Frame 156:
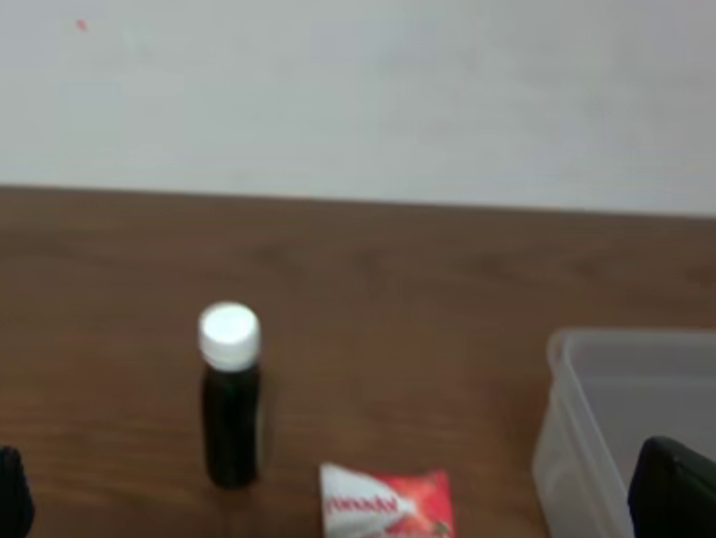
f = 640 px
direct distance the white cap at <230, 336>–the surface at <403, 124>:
34.8 cm
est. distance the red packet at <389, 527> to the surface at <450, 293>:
25.0 cm
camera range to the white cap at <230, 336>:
31.5 cm
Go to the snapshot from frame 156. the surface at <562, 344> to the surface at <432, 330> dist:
15.7 cm
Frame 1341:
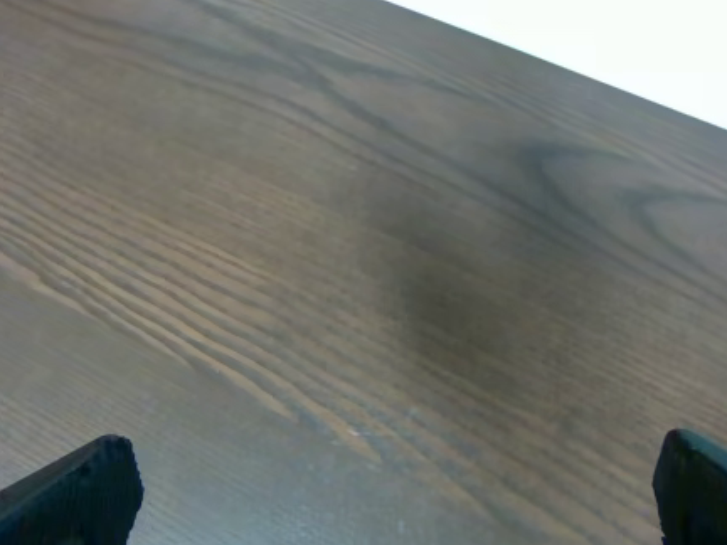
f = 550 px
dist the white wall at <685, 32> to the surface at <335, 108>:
26.0 cm
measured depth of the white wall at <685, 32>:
37.3 cm
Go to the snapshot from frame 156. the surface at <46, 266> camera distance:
52.3 cm
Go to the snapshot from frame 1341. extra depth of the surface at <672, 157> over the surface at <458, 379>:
6.4 cm
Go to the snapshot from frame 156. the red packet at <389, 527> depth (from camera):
32.4 cm
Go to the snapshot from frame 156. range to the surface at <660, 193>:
66.0 cm
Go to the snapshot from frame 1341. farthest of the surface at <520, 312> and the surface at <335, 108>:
the surface at <335, 108>
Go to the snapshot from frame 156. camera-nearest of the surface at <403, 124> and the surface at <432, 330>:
the surface at <432, 330>
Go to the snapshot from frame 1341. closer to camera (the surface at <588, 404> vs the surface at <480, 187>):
the surface at <588, 404>
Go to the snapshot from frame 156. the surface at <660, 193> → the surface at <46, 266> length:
58.9 cm
